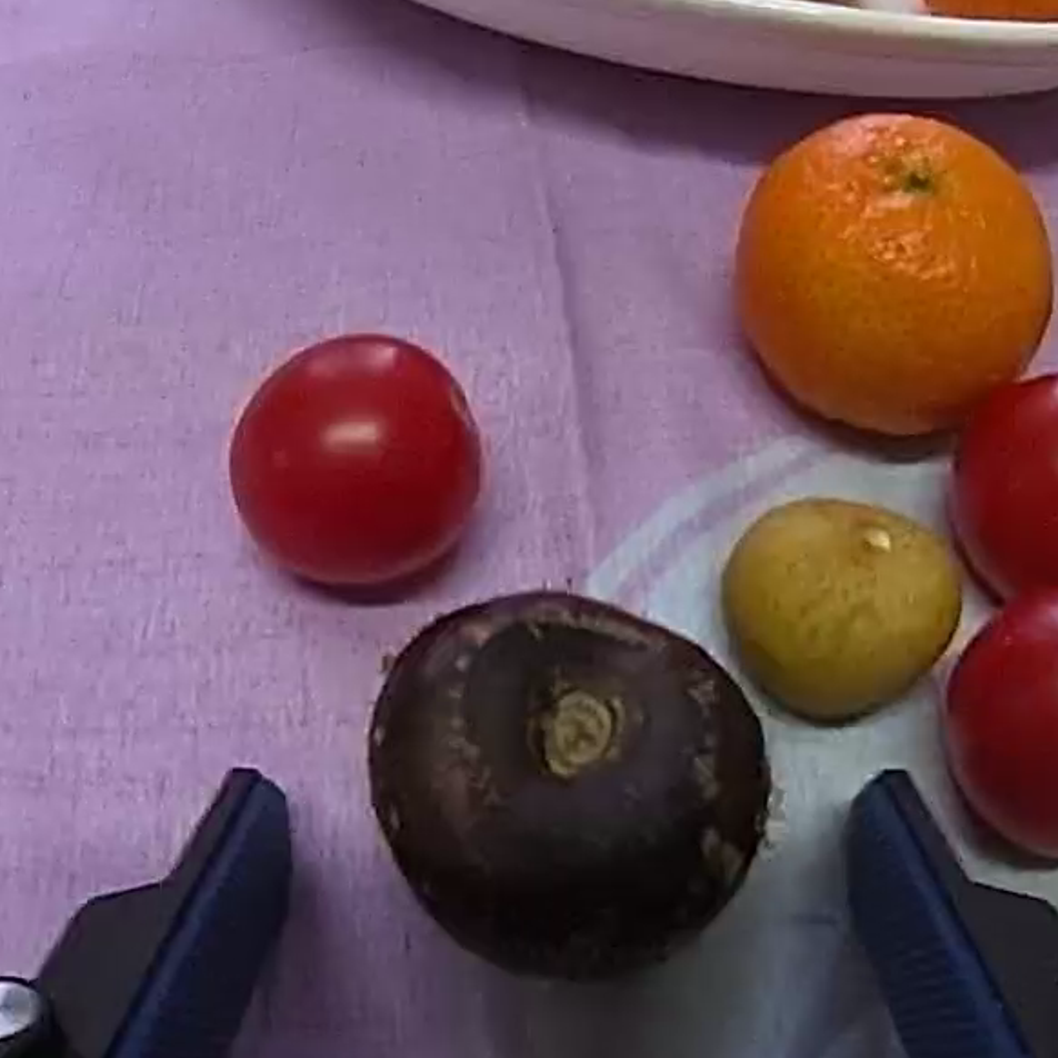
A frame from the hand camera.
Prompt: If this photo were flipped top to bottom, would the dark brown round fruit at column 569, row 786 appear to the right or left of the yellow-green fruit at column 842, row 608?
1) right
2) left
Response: 2)

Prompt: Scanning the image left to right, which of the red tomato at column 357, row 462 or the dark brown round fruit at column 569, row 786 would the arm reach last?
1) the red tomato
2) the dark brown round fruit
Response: 2)

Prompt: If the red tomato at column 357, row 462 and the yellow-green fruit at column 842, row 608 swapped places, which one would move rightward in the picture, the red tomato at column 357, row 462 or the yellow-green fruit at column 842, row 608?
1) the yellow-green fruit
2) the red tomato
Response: 2)

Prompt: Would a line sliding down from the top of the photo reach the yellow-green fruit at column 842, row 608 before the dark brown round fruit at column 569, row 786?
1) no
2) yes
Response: 2)

